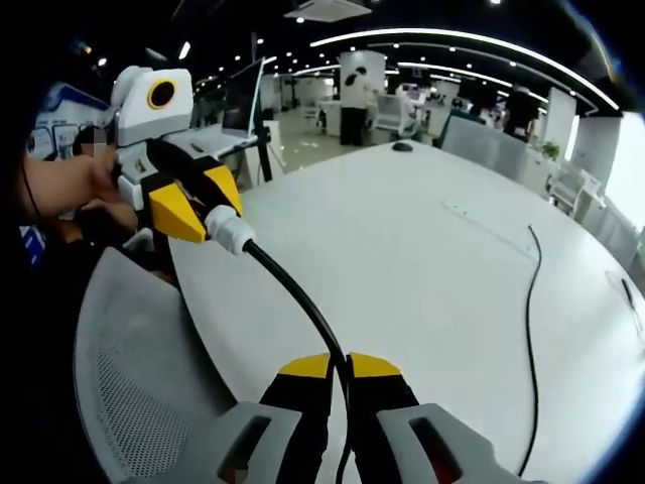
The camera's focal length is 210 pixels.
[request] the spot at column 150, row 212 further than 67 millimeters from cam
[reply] yes
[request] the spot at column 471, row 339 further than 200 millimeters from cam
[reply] yes
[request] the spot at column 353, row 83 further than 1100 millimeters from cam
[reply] yes
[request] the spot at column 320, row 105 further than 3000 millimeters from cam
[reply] yes
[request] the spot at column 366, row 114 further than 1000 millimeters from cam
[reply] yes
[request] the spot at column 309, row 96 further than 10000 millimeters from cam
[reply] no
